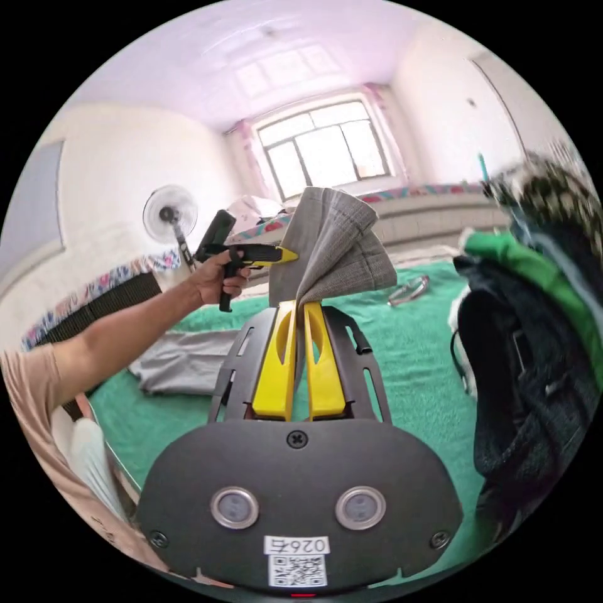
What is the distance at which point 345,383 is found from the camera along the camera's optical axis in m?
0.068

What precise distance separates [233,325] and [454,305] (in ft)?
2.383

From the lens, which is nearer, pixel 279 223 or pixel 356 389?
pixel 356 389

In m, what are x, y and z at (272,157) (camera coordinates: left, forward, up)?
(0.697, 3.028, 3.230)

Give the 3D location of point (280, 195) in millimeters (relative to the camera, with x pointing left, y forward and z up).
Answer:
(525, 3444, 2435)

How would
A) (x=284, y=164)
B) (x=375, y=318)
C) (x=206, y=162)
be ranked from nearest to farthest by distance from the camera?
1. (x=375, y=318)
2. (x=206, y=162)
3. (x=284, y=164)

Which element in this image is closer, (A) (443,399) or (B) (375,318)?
(A) (443,399)

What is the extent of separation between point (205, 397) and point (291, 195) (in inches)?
159.96

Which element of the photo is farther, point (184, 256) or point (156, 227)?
point (184, 256)

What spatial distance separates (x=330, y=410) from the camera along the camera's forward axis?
6.0 centimetres

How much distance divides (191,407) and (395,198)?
1.769 metres

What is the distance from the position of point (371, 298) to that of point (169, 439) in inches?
26.41

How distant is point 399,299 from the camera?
0.476 metres

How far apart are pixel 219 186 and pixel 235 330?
10.598ft

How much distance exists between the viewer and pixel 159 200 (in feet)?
3.333

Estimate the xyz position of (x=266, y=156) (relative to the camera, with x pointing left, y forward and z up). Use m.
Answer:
(0.822, 3.007, 3.267)

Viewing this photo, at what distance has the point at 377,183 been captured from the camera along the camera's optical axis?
2909 mm

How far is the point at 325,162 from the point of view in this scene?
9.710 ft

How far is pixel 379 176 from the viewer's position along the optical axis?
2.850 metres

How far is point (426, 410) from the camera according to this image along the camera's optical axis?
0.678ft

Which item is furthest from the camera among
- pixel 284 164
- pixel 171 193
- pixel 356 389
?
pixel 284 164

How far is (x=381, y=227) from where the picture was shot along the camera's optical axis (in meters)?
1.357

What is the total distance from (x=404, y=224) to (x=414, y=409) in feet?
5.090
